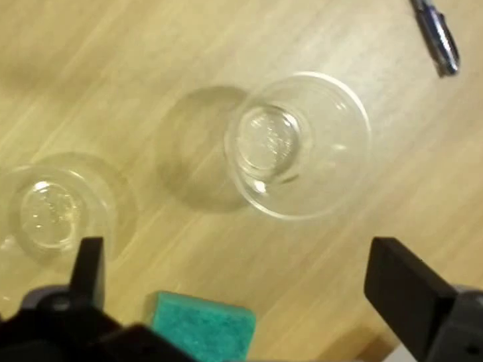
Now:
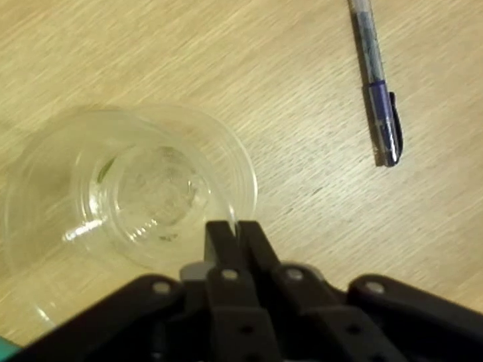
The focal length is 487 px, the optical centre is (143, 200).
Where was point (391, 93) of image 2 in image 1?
[441, 14]
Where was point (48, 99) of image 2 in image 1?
[162, 95]
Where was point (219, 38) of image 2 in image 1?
[289, 7]
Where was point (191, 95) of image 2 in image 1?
[277, 60]
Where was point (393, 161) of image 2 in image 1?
[453, 70]
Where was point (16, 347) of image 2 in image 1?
[187, 297]
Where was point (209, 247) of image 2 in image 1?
on the gripper
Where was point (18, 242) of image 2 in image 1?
[164, 218]
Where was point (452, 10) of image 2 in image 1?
out of view
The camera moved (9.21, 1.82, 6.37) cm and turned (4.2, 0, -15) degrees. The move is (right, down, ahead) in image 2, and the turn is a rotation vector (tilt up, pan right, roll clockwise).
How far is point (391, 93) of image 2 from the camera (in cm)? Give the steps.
Same point in image 1: (441, 14)
Lens distortion: small
With the camera's turn undone = (441, 14) rotated by (-4.2, 0, 15) degrees = (468, 134)
Shift in x = 468 - 391 = 77 px
Pixels from centre = 468 - 143 = 325 px
Depth = (focal length * move right - pixels from centre * move ahead) / shift = (487 * 9.21 - 325 * 6.37) / 77 = (4485.27 - 2070.25) / 77 = 2415.02 / 77 = 31.4 cm
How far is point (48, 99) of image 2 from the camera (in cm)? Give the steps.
Same point in image 1: (162, 95)
Lens distortion: small
With the camera's turn undone = (162, 95) rotated by (-4.2, 0, 15) degrees = (183, 140)
Shift in x = 183 - 48 = 135 px
Pixels from centre = 183 - 143 = 40 px
Depth = (focal length * move right - pixels from centre * move ahead) / shift = (487 * 9.21 - 40 * 6.37) / 135 = (4485.27 - 254.8) / 135 = 4230.47 / 135 = 31.3 cm
